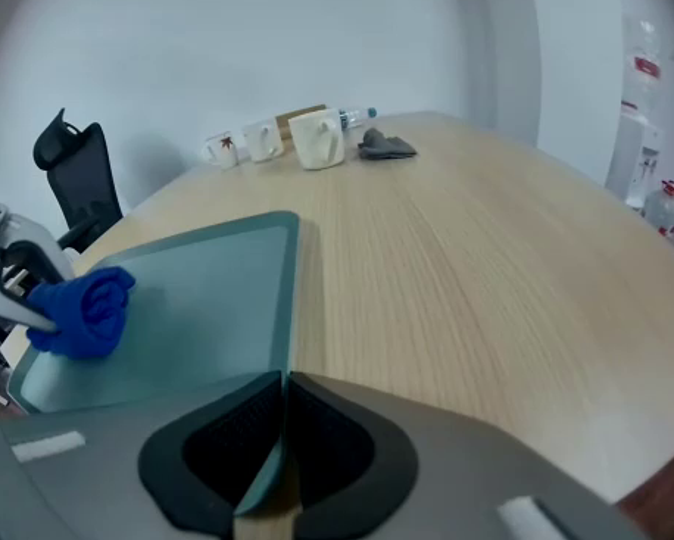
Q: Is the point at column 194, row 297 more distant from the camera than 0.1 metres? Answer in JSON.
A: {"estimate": true}
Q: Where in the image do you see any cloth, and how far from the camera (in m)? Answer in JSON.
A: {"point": [86, 311], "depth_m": 0.112}
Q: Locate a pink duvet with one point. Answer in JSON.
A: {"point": null}
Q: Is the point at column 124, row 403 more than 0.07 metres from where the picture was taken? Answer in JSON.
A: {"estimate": true}
